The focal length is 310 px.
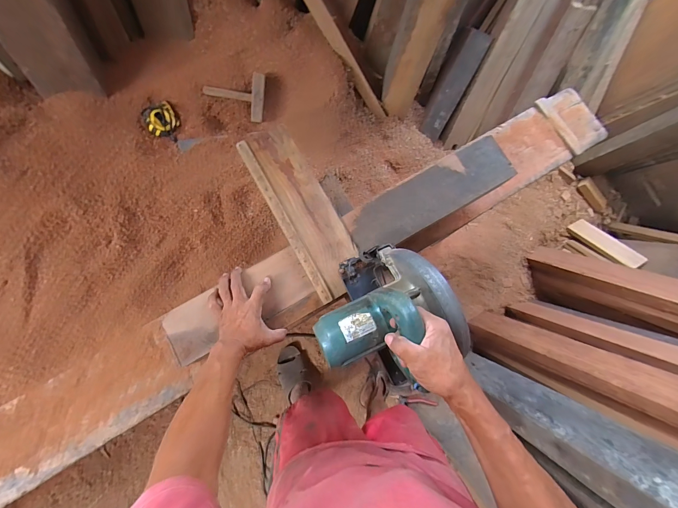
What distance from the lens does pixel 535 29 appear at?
1018 millimetres

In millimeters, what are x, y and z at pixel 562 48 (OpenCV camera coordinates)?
(780, -716, 1074)

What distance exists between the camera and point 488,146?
0.682 m

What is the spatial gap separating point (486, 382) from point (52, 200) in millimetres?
1290

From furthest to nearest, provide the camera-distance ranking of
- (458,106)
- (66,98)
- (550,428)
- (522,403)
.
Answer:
(458,106)
(522,403)
(550,428)
(66,98)

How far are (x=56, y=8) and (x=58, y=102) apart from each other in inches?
8.03

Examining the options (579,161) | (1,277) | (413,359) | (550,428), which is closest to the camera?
(413,359)

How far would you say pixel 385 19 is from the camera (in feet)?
2.870

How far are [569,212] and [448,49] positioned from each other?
3.009 feet

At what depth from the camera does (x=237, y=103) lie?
81.8 centimetres

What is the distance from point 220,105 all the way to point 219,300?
525 mm

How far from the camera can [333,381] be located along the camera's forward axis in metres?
1.253

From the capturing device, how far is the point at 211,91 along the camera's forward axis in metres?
0.791

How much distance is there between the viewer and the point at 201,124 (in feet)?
2.566

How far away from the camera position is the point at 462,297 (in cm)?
135.5

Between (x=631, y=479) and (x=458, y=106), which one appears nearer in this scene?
(x=631, y=479)

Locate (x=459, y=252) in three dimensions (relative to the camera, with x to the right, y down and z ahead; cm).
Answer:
(53.1, -0.8, 136.1)

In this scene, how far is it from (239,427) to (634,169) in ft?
6.755

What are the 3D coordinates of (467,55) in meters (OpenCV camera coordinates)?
(0.426, -0.660, 1.022)

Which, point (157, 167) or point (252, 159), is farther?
point (157, 167)

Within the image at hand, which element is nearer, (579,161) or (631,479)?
(631,479)

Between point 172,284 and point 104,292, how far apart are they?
5.17 inches

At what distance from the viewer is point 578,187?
55.65 inches
